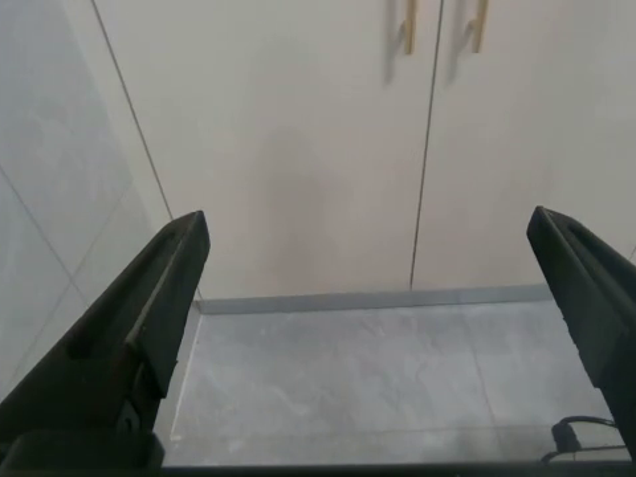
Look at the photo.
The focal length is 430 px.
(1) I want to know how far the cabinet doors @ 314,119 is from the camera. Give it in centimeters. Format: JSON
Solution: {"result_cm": 59}
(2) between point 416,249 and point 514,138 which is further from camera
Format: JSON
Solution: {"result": "point 416,249"}
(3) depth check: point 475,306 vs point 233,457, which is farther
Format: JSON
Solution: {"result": "point 475,306"}
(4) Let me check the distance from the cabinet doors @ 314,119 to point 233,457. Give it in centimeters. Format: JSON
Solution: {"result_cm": 55}
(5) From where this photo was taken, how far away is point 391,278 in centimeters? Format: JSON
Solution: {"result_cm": 80}
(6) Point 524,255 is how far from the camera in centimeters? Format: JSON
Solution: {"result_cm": 77}
